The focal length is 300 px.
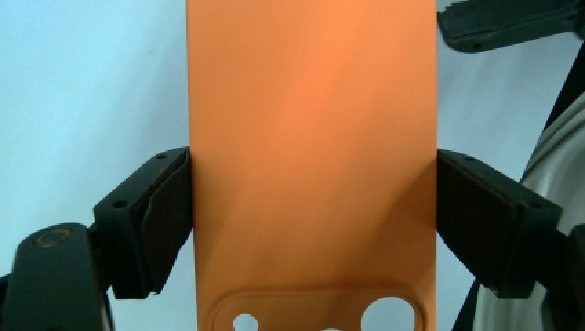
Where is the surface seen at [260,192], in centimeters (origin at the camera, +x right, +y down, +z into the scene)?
(-0.9, 0.7, 8.4)

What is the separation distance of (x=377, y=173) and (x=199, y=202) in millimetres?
51

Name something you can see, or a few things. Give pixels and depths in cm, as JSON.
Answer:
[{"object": "white bench", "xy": [84, 83], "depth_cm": 18.5}, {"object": "orange phone case", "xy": [311, 138], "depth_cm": 8.3}]

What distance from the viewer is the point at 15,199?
0.18 metres

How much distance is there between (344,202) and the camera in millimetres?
85

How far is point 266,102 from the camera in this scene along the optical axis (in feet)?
0.27

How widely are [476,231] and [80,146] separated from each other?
21.3cm

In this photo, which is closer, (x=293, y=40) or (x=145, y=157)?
(x=293, y=40)

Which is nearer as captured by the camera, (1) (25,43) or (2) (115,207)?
(2) (115,207)

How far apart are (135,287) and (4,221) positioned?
0.19 m

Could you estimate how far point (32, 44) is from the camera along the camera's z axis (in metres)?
0.18

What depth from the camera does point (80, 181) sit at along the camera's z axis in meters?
0.19

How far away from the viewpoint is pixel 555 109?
0.27 metres

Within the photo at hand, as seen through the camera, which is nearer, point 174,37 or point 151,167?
point 151,167

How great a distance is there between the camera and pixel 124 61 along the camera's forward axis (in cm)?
18.7

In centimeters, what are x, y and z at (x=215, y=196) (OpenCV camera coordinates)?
(-2.1, 0.9, 8.4)

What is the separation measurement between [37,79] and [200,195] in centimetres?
17.5

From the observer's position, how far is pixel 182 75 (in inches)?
7.50
